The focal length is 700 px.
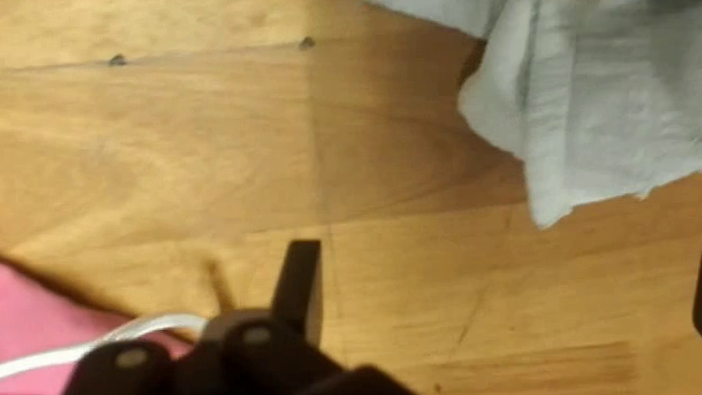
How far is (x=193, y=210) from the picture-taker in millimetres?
286

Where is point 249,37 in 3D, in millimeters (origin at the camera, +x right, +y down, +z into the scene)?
(-37, -59, 257)

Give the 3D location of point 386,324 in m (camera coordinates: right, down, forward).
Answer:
(0.016, 0.056, 0.314)

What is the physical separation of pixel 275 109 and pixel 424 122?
0.191 ft

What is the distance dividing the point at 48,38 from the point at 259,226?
10.5 cm

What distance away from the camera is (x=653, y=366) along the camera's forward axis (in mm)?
330

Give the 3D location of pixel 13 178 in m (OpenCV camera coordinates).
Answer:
(-0.130, -0.008, 0.276)

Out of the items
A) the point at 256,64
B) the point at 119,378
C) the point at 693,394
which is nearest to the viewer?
the point at 119,378

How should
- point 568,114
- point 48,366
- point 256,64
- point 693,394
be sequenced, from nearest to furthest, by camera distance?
point 568,114, point 256,64, point 48,366, point 693,394

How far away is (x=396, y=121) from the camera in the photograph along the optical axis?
273 millimetres

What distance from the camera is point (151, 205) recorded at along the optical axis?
284 mm

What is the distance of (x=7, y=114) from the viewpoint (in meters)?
0.265

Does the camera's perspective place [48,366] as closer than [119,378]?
No

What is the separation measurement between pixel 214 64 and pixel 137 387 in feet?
0.580

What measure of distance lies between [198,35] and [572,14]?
0.133m

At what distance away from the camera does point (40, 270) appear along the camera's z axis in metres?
0.294

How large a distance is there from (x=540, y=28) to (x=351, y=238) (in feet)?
0.381

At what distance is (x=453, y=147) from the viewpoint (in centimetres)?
27.9

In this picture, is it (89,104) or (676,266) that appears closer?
(89,104)

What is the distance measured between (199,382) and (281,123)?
16.9 cm

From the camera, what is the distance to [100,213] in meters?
0.284

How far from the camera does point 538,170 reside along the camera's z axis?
0.768 ft

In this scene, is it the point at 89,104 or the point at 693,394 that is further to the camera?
the point at 693,394
